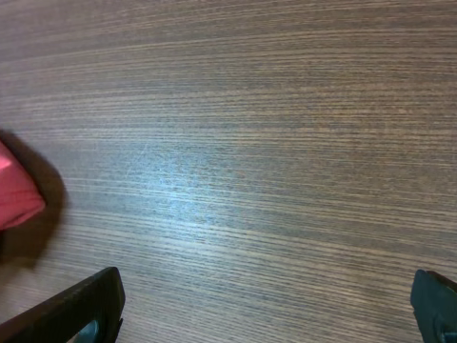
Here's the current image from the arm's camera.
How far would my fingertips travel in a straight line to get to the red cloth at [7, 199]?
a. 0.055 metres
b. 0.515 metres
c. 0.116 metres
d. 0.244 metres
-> d.
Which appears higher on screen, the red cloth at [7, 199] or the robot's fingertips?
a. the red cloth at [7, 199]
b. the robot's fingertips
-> a.
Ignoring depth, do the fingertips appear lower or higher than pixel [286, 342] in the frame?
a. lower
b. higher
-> b.
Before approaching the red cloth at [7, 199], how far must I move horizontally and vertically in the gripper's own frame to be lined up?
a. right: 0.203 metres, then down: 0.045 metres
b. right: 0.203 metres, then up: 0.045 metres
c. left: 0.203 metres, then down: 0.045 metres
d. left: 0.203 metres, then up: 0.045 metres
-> c.
